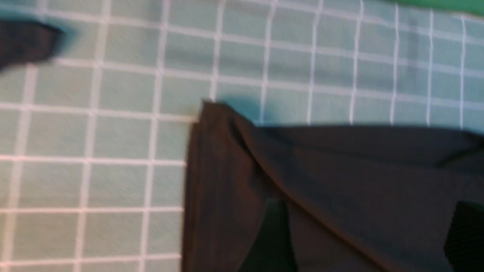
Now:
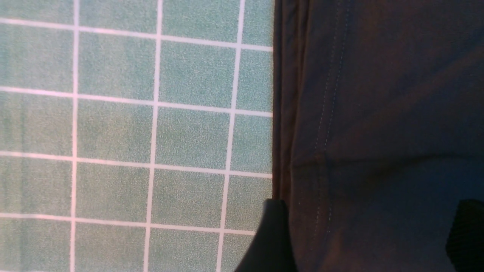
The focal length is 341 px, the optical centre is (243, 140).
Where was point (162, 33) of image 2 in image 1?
[9, 260]
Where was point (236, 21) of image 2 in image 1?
[74, 242]
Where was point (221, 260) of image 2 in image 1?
out of view
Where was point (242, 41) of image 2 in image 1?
[80, 257]
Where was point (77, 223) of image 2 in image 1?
out of view
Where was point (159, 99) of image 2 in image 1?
out of view
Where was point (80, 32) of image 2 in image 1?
out of view
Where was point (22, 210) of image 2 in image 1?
out of view
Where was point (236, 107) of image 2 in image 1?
out of view
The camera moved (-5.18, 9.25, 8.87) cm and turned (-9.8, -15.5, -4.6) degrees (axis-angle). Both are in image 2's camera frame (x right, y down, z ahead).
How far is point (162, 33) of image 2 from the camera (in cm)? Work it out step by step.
Match in image 1: (9, 260)
Lens distortion: small
Without the rotation = (9, 260) rotated by (9.8, 15.5, 4.6) degrees = (127, 174)
Shift in y = 174 − 33 = 141 px
Pixels from centre = 174 − 140 = 34 px
Depth = (focal length × move down − pixels from centre × move ahead) / shift = (341 × 9.25 − 34 × 8.87) / 141 = (3154.25 − 301.58) / 141 = 2852.67 / 141 = 20.2 cm
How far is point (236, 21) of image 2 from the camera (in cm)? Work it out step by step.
Match in image 1: (74, 242)
Lens distortion: small
Without the rotation = (74, 242) rotated by (9.8, 15.5, 4.6) degrees = (177, 166)
Shift in y = 166 − 21 = 145 px
Pixels from centre = 166 − 140 = 26 px
Depth = (focal length × move down − pixels from centre × move ahead) / shift = (341 × 9.25 − 26 × 8.87) / 145 = (3154.25 − 230.62) / 145 = 2923.63 / 145 = 20.2 cm
